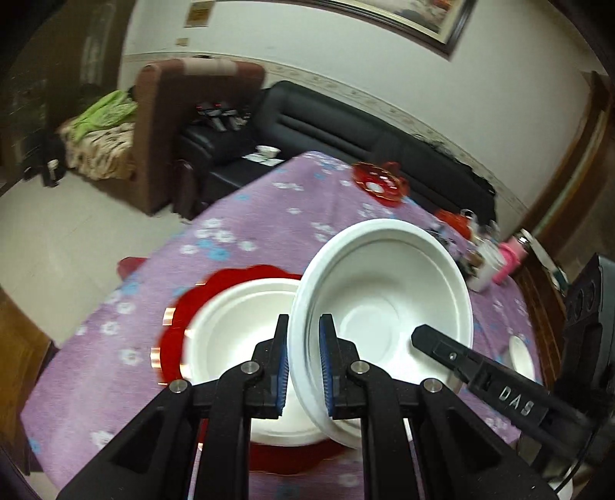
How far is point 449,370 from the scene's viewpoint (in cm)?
12.1

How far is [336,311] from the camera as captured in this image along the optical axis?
151mm

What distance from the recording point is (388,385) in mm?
66

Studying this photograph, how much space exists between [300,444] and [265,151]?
1.429 m

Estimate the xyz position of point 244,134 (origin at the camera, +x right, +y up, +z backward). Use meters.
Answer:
(-0.372, 0.746, -1.235)

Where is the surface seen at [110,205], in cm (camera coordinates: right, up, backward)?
(-132.6, 36.2, -115.5)

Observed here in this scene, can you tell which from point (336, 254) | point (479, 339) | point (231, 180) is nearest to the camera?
point (336, 254)

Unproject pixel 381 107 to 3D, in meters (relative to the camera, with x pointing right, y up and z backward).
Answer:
(0.515, 1.051, -1.331)

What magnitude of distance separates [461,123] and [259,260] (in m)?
1.734

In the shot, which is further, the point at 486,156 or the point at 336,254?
the point at 486,156

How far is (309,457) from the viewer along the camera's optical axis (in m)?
0.141

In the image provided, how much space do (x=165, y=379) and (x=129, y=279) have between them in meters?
0.144

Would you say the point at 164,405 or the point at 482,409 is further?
the point at 482,409

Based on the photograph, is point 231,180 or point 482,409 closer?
point 482,409

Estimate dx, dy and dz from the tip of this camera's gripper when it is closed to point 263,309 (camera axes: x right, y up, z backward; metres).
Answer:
(-0.043, -0.014, -0.094)

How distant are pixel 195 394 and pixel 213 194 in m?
1.209

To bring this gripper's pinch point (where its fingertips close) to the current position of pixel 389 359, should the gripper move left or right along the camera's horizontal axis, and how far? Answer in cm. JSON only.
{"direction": "right", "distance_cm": 5.8}

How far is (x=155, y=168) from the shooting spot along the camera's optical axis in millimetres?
1031

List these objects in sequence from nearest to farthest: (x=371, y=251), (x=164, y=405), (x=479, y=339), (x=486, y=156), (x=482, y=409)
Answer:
(x=164, y=405), (x=371, y=251), (x=482, y=409), (x=479, y=339), (x=486, y=156)

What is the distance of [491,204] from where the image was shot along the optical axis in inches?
49.47

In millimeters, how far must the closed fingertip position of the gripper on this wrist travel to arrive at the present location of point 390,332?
67

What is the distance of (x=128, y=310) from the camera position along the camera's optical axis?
19.3 centimetres

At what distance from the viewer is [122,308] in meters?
0.191

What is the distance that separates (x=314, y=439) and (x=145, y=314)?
19.9 centimetres

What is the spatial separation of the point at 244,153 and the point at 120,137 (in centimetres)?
90.3

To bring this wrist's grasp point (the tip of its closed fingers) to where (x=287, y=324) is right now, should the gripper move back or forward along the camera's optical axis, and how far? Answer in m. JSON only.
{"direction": "back", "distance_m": 0.024}

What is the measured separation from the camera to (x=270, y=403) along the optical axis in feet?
0.212
